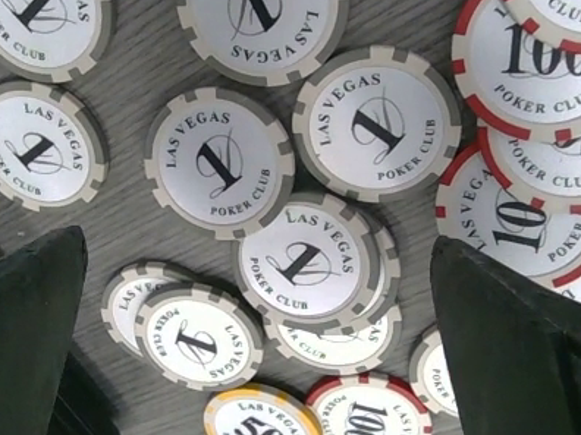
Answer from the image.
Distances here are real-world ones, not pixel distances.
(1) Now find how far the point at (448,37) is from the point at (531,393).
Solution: 8.0cm
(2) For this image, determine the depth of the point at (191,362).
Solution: 19.7cm
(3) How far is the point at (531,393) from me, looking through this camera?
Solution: 9.7cm
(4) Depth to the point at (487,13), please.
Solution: 13.3cm
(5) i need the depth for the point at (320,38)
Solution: 14.3cm
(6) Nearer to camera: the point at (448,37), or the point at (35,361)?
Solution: the point at (35,361)
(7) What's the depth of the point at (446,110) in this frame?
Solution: 14.7cm
